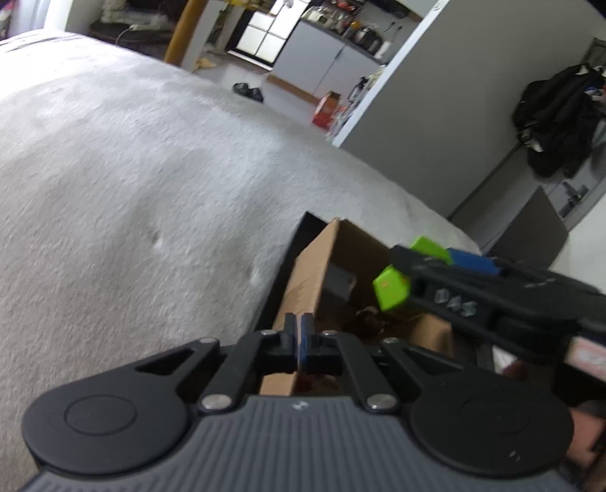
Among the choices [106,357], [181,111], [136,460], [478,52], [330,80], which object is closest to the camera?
[136,460]

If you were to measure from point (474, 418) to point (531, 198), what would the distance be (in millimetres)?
1067

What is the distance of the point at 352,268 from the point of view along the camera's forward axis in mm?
295

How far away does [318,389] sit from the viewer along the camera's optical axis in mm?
223

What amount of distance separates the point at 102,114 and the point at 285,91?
241.9 cm

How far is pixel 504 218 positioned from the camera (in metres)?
1.271

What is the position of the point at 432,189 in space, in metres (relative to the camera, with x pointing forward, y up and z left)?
(1.662, 0.404, -0.873)

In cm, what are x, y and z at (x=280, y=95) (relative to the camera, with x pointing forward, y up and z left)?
(224.5, 140.1, 16.6)

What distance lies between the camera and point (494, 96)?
1.142 m

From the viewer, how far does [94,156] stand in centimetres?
28.2

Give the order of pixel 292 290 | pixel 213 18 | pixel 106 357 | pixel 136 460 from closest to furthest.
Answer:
pixel 136 460
pixel 106 357
pixel 292 290
pixel 213 18

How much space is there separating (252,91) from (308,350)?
83.57 inches

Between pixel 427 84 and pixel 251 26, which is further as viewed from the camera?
pixel 251 26

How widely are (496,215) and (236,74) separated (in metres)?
2.359

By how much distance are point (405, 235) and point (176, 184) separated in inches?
17.95

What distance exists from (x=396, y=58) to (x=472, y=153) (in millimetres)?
737

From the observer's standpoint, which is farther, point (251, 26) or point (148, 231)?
point (251, 26)

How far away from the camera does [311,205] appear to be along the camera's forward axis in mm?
458

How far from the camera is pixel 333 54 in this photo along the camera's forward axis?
83.33 inches

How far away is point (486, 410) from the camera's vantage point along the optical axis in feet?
0.158

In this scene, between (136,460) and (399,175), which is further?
(399,175)

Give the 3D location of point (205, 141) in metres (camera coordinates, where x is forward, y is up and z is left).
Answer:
(0.426, 0.183, 0.156)

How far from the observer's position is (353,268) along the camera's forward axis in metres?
0.294
